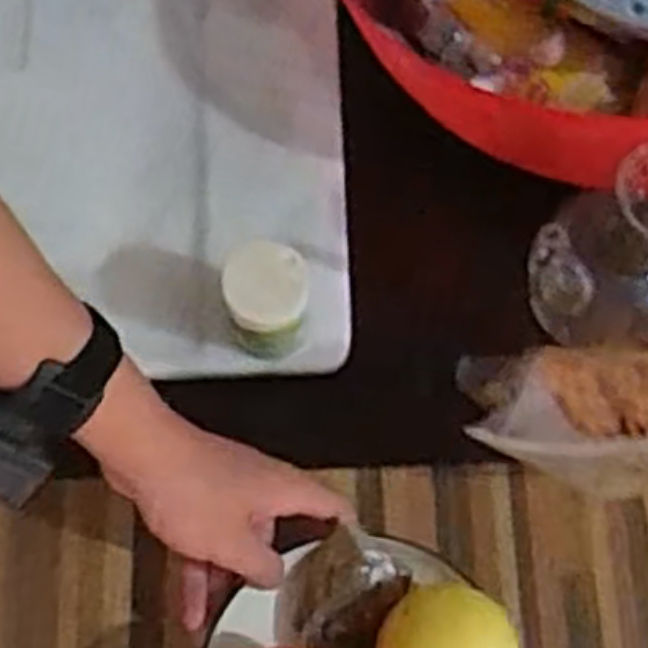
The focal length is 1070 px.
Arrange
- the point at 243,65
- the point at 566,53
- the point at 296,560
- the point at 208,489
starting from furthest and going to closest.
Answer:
the point at 243,65, the point at 566,53, the point at 296,560, the point at 208,489

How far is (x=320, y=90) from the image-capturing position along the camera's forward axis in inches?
28.55

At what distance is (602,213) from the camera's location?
0.642 meters

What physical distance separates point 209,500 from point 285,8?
375mm

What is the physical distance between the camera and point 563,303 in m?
0.634

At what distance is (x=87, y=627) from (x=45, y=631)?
0.080 feet

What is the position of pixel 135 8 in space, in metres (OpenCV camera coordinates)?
(-0.133, -0.223, 0.746)

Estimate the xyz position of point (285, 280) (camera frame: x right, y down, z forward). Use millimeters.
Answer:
(-22, -25, 598)

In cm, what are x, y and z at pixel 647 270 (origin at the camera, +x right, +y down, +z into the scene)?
(18.5, -3.1, 61.5)

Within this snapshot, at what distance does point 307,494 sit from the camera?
1.916 feet

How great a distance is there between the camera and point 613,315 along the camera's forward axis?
63.9cm

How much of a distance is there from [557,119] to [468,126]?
0.086m

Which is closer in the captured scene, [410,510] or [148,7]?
[410,510]

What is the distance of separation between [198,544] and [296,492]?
0.061 metres

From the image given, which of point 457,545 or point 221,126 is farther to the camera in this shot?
point 221,126

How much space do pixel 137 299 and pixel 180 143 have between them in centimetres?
11.5

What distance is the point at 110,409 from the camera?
506 millimetres

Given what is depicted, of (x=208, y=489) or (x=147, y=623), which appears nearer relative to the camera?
(x=208, y=489)

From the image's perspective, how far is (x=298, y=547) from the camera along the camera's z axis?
0.593 meters

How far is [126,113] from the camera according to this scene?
2.362 feet

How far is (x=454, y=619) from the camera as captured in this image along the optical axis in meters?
0.552

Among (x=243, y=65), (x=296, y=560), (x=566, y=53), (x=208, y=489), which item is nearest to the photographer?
(x=208, y=489)
